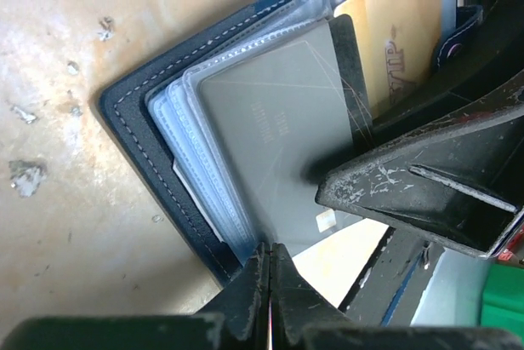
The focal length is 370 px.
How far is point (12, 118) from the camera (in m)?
0.083
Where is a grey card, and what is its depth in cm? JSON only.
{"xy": [272, 100], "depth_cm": 11.9}
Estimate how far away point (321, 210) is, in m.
0.152
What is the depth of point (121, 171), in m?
0.106
